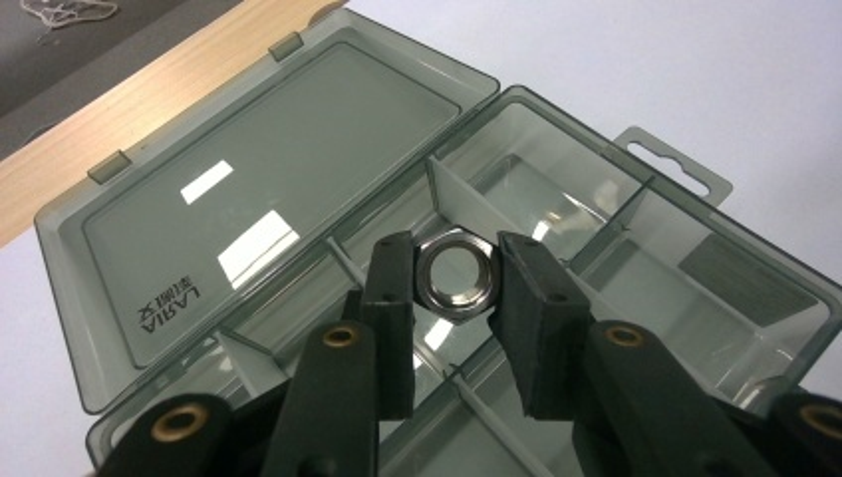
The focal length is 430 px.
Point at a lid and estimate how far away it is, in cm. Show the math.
Pixel: (191, 215)
Edges: (62, 321), (414, 42)
Size in pixels = √((414 − 62)² + (321 − 42)²) = 449 px
Actual size ≈ 20.1 cm
Distance from the camera = focal length × actual size / size in pixels = 430 × 20.1 / 449 = 19.2 cm
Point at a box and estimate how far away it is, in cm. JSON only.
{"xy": [360, 142], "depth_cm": 21.7}
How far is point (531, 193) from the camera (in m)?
0.195
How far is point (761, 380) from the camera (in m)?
0.144
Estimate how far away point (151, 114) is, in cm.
28.5
